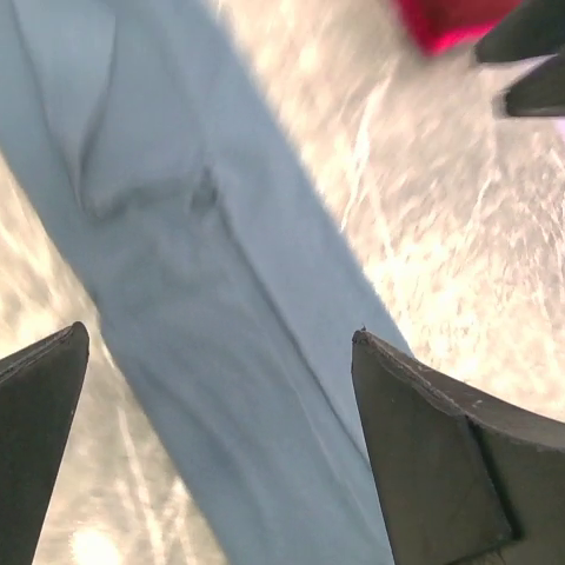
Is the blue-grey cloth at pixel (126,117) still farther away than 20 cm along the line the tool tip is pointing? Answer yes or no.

Yes.

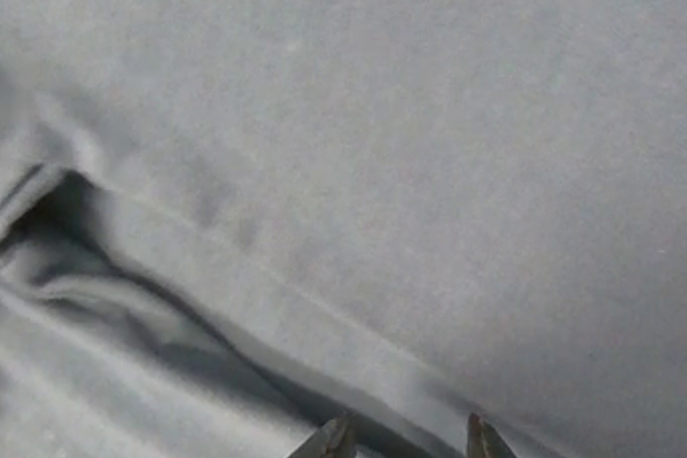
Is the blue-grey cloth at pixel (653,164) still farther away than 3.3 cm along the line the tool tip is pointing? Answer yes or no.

No.

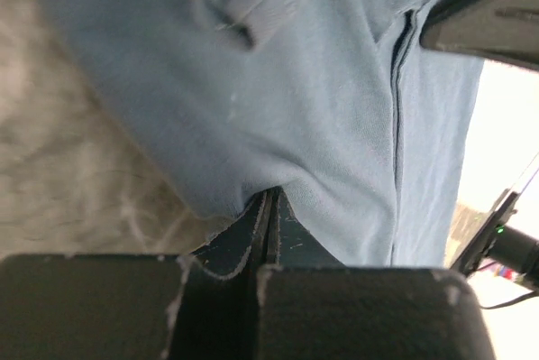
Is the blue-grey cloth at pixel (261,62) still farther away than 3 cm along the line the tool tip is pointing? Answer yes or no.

No.

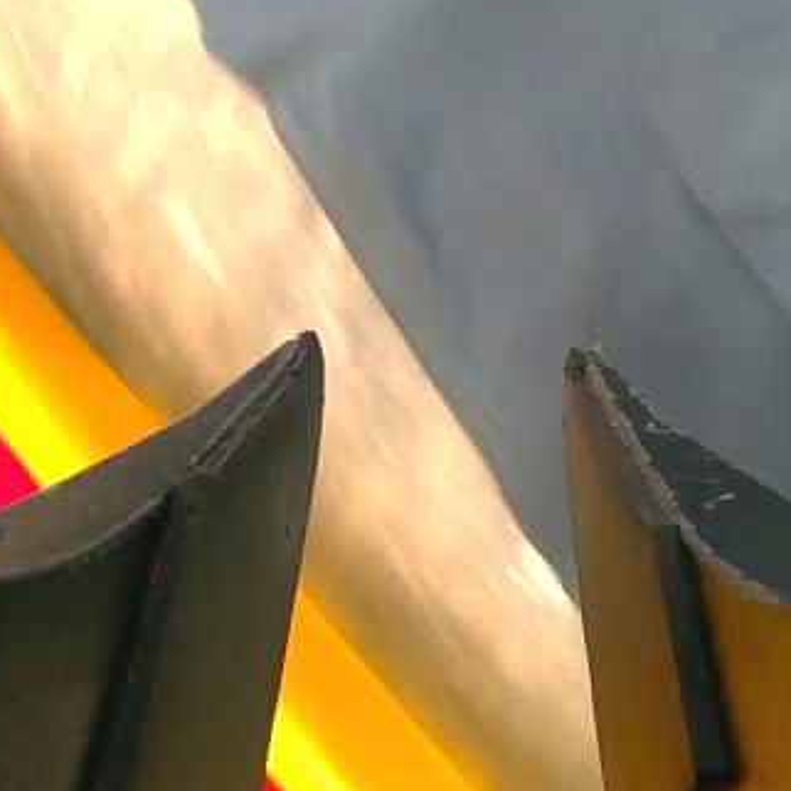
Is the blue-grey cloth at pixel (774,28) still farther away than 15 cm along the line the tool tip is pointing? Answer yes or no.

No.

